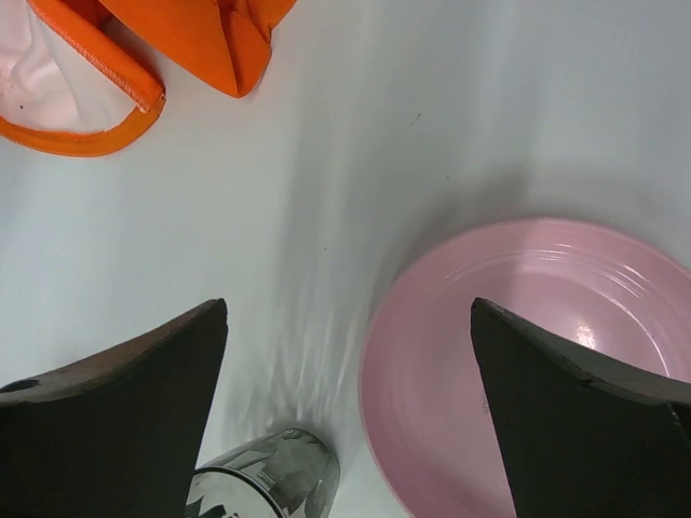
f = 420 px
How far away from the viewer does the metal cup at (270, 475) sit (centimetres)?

22.5 cm

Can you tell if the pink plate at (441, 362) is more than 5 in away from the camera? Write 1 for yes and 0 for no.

1

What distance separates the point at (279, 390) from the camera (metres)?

0.308 m

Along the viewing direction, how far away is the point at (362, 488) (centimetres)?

28.6 cm

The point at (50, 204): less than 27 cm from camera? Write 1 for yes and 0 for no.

0

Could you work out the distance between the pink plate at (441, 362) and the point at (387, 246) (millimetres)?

81 mm

